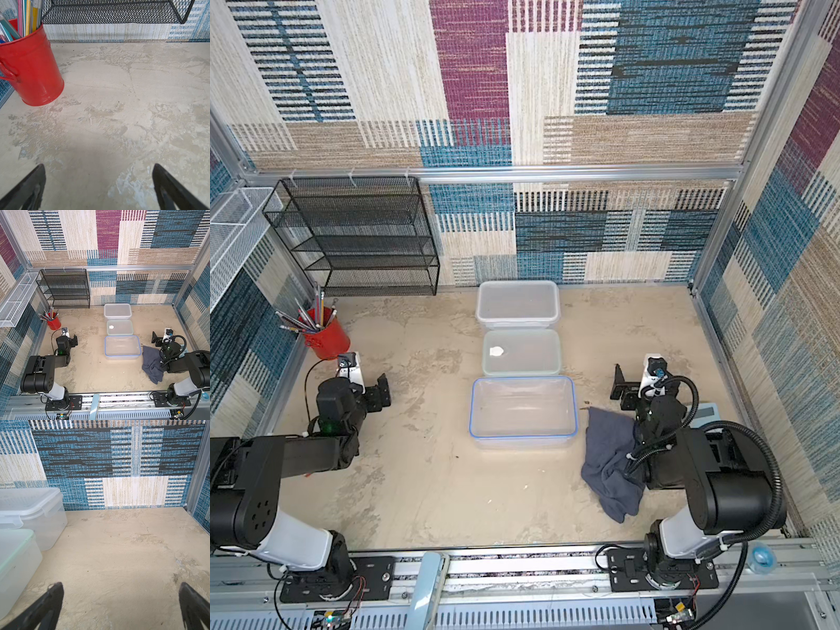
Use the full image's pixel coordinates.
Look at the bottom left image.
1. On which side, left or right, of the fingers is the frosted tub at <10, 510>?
left
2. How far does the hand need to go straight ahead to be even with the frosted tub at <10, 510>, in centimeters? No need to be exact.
16
